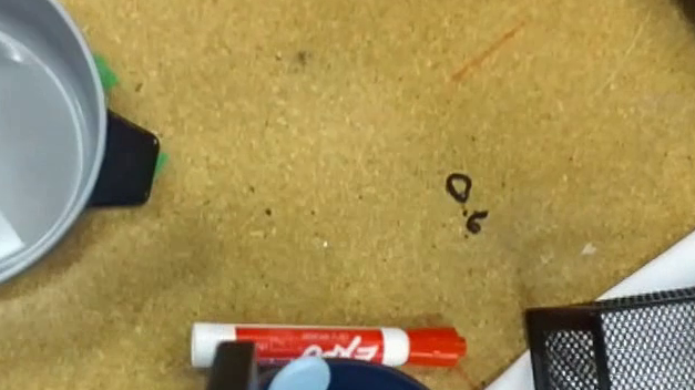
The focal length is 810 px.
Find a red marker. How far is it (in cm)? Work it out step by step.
Pixel: (391, 347)
Opposite edges: (191, 345), (464, 345)
Apparent size = 464 − 191 = 273 px
Actual size ≈ 11.8 cm
Depth = focal length × actual size / apparent size = 810 × 11.8 / 273 = 35.0 cm
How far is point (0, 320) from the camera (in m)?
0.32
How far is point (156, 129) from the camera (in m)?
0.34
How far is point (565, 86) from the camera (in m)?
0.39
